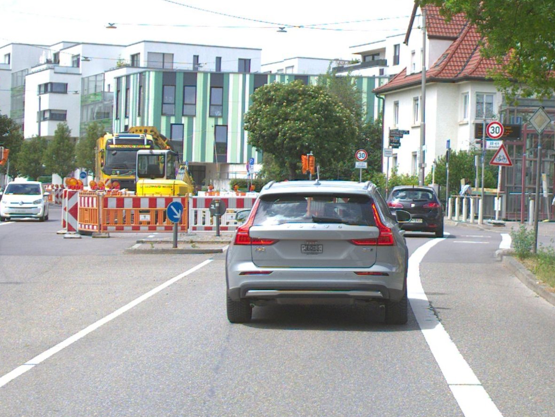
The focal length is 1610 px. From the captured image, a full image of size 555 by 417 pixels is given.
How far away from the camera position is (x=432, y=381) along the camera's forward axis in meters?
12.0

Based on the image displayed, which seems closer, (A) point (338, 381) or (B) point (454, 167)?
(A) point (338, 381)

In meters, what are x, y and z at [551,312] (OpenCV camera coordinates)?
(3.13, 1.17, 18.30)

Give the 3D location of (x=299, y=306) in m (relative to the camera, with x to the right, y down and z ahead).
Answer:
(0.21, 0.94, 15.71)

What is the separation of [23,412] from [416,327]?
6.58m

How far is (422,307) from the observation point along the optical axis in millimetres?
18847

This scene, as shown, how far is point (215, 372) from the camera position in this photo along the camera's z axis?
41.2ft

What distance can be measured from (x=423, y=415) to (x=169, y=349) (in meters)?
4.12

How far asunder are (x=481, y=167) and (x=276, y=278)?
207ft

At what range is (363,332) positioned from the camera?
15681 millimetres

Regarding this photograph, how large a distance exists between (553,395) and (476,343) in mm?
3411

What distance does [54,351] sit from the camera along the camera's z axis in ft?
45.9

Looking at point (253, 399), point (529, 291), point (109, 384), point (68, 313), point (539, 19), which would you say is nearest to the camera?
point (253, 399)

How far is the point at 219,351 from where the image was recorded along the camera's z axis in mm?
14141

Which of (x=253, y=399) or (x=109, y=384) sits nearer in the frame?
(x=253, y=399)

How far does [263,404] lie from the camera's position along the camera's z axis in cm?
1074

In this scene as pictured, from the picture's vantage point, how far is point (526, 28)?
2675 centimetres

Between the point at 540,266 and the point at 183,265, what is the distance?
228 inches

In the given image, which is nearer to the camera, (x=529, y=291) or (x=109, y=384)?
(x=109, y=384)

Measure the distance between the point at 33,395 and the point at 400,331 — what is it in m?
5.65

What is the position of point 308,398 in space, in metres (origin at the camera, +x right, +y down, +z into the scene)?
(0.22, 1.29, 10.99)

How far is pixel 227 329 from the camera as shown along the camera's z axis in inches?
631

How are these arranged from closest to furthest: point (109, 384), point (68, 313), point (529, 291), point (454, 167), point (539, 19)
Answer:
point (109, 384), point (68, 313), point (529, 291), point (539, 19), point (454, 167)
